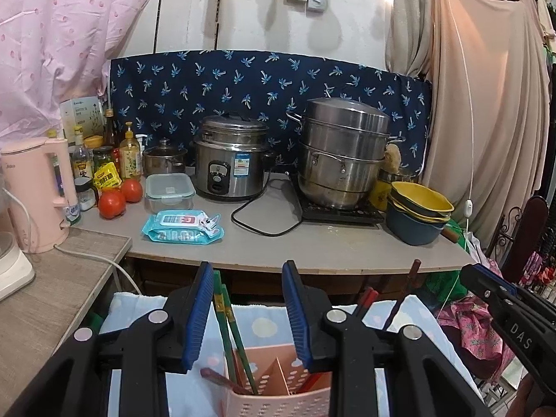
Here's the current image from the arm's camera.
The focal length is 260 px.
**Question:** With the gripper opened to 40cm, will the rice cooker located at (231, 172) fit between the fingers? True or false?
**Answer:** True

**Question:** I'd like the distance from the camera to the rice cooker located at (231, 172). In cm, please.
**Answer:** That's 79.1cm.

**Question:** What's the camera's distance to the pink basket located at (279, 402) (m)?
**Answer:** It's roughly 0.191m from the lens.

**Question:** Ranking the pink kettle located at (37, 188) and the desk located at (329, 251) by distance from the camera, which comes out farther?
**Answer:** Looks like the desk.

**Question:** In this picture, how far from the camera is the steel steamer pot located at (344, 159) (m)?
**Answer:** Estimated at 0.687m.

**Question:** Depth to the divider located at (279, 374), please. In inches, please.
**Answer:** It's about 9.3in away.

